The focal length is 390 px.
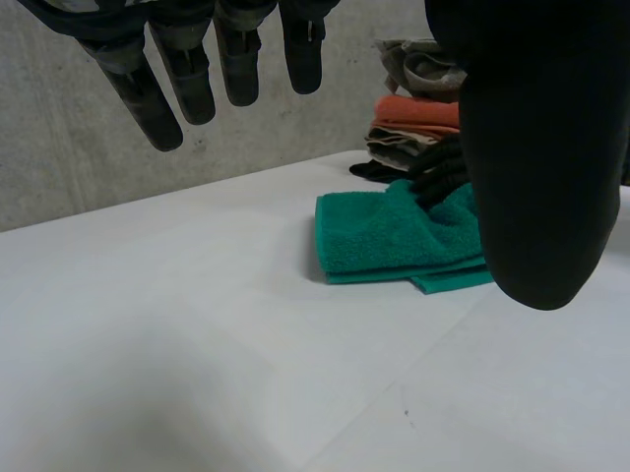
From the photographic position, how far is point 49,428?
8.69 inches

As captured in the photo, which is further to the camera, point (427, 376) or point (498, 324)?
point (498, 324)

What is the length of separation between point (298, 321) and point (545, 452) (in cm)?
18.2

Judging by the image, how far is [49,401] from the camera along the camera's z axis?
0.24 meters

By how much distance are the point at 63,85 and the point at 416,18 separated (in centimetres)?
87.6

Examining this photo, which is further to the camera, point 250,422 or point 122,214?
point 122,214

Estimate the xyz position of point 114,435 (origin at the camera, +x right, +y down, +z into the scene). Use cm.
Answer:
(-11.3, 11.0, 21.5)

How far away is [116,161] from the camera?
1.966 ft

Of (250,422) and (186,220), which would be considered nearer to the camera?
(250,422)

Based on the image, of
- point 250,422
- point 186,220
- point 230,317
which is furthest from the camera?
point 186,220

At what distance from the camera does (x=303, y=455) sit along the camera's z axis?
201mm

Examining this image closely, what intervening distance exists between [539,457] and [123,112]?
644 millimetres

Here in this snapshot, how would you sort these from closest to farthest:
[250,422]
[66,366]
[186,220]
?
[250,422] < [66,366] < [186,220]

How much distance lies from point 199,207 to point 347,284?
0.32 metres

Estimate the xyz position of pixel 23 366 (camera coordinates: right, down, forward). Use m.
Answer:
(-0.208, 0.090, 0.271)

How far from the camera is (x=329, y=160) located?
0.88m

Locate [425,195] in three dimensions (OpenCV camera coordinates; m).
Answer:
(0.113, -0.046, 0.398)

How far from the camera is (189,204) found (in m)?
0.61

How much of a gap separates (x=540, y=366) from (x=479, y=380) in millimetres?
47

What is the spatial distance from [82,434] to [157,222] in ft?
1.17

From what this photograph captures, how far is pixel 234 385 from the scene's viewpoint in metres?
0.25

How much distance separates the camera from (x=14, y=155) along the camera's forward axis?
50.9 cm

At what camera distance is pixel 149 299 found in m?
0.35
